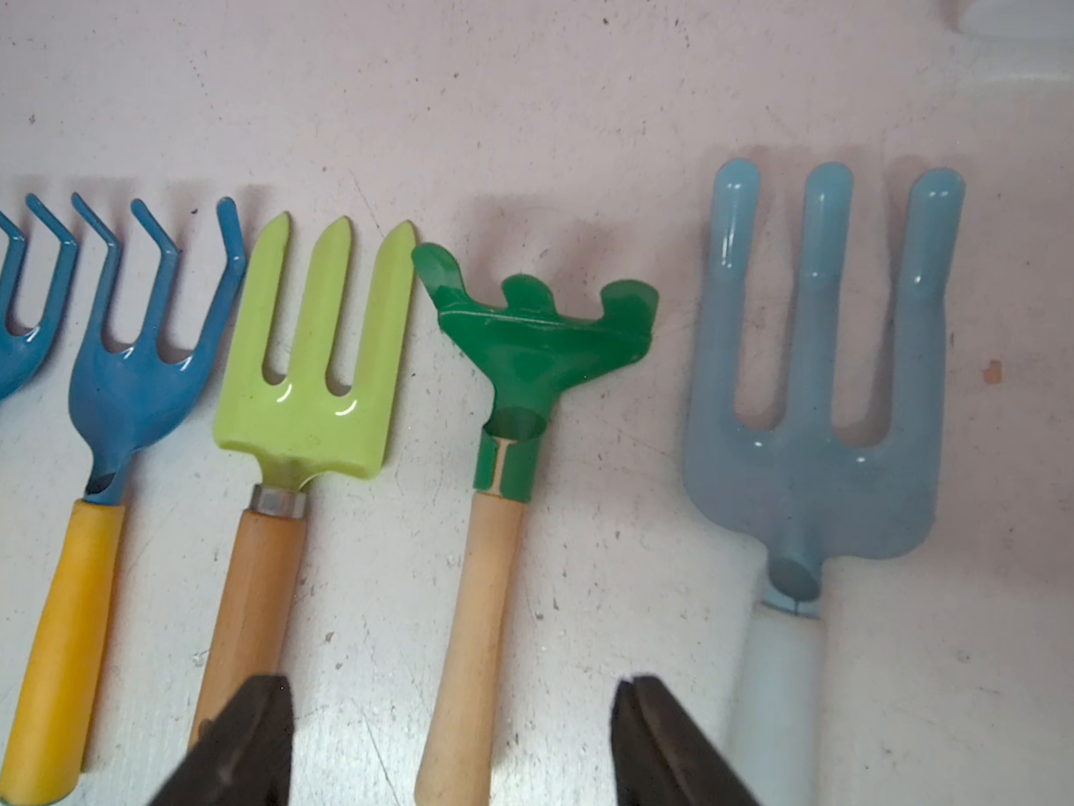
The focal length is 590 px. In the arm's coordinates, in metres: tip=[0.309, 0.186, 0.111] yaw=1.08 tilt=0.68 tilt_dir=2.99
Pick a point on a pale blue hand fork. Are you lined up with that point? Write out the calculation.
Pale blue hand fork: pixel (824, 498)
Spot straight below the gripper: (554, 600)
Gap right in the image ≈ 0.077 m
Gap up in the image ≈ 0.031 m
Image right, in the arm's axes = (cos(yaw), sin(yaw)) = (cos(1.08), sin(1.08)) = (0.471, 0.882)
Image up, in the arm's axes = (-sin(yaw), cos(yaw)) = (-0.882, 0.471)
Move = gap right × image right + gap up × image up = 0.077 × (0.471, 0.882) + 0.031 × (-0.882, 0.471) = (0.009, 0.083) m
Target = tip + move = (0.309, 0.186) + (0.009, 0.083) = (0.318, 0.269) m
Length of the move = √(0.009² + 0.083²) = 0.083 m
Lined up (within 0.02 m)? 0.083 ≥ 0.02, so no
